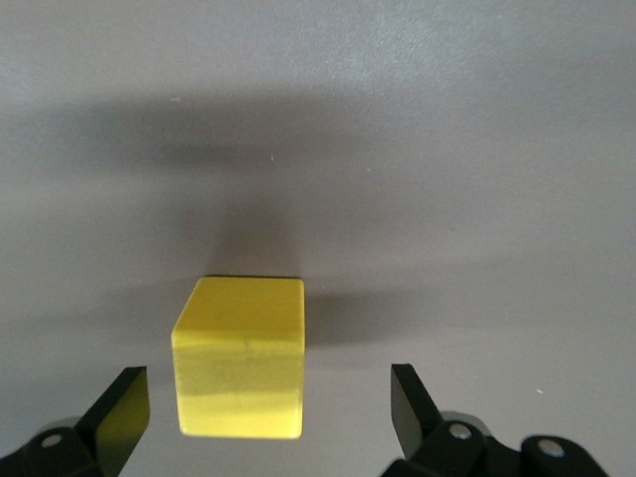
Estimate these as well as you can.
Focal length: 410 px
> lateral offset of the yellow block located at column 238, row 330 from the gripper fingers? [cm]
Something like 1.0 centimeters left.
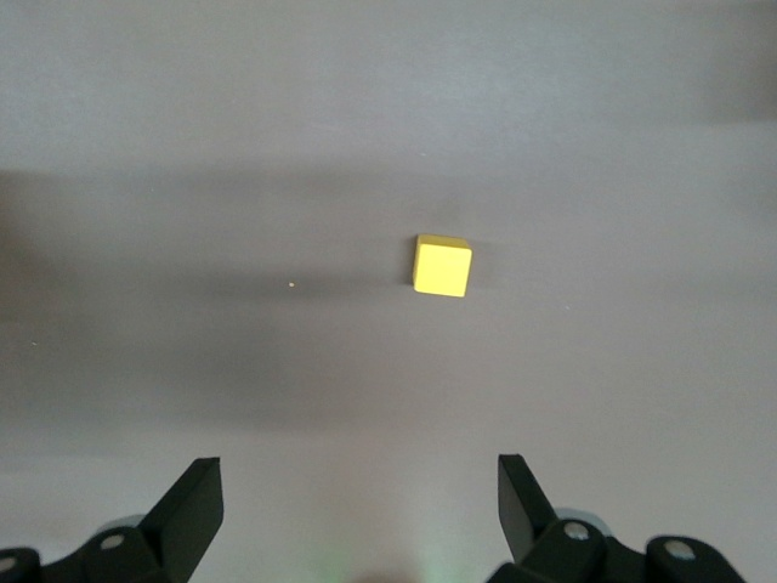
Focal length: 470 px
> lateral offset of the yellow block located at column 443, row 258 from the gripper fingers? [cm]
Something like 6.3 centimeters right.
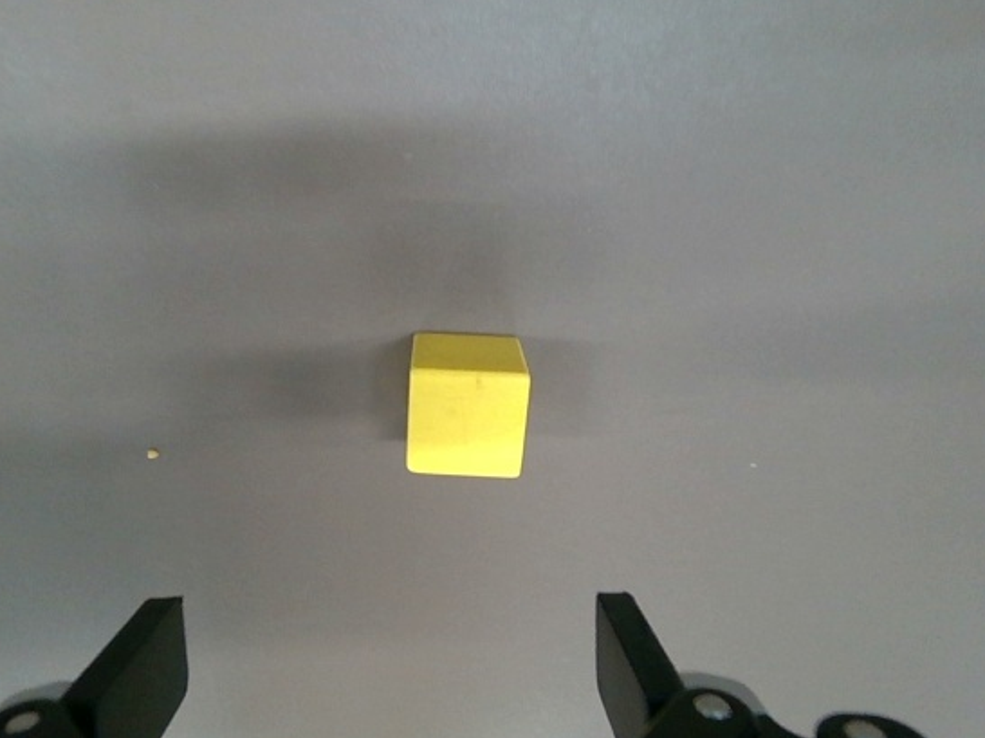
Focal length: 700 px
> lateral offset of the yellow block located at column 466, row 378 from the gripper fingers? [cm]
Something like 2.3 centimeters right.
